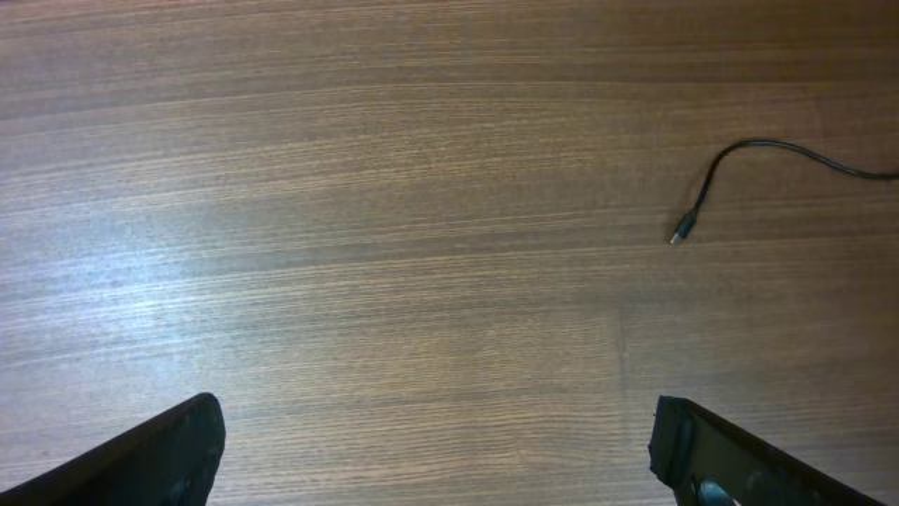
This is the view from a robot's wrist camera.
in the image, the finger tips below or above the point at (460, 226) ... below
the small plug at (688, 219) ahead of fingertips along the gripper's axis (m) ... 0.23
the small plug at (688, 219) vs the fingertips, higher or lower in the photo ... higher
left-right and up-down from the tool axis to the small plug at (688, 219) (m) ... 0.17 to the right, then 0.04 down
